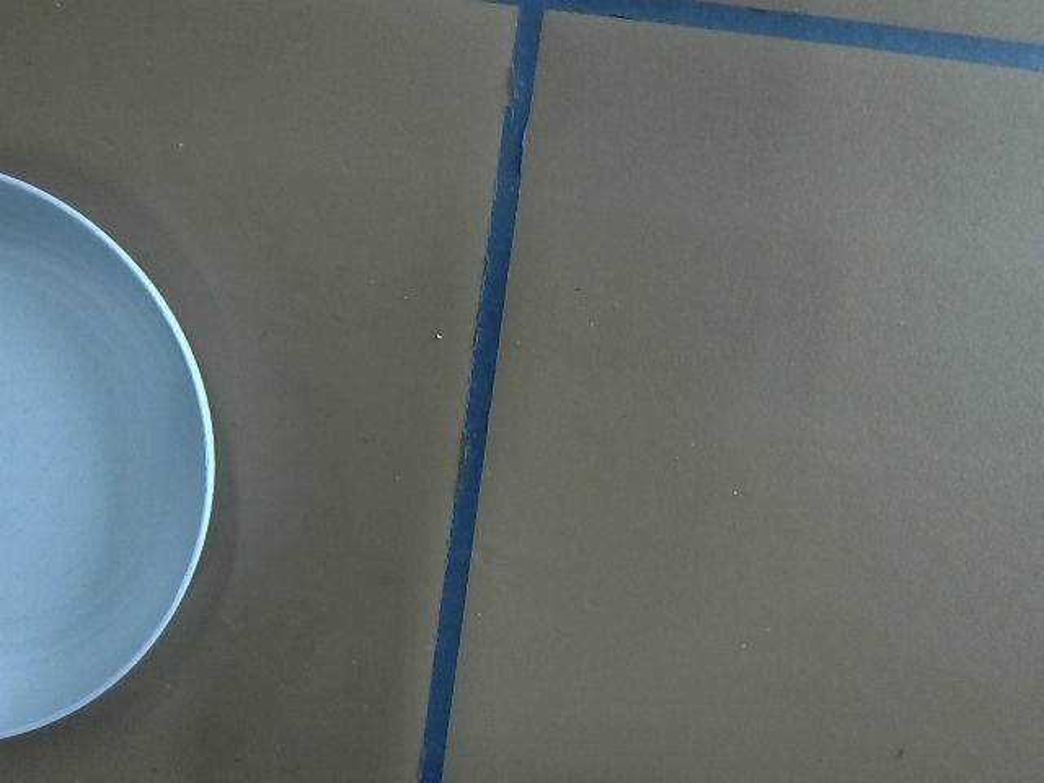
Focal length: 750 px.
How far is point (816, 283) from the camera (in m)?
0.300
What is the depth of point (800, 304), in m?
0.301
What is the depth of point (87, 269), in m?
0.293
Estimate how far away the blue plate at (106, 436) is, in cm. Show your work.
True span ≈ 17.2 cm
Opposite edges: (106, 237), (106, 687)
Span in pixels = 687 - 237 = 450 px
Depth = focal length × true span / span in pixels = 750 × 17.2 / 450 = 28.7 cm
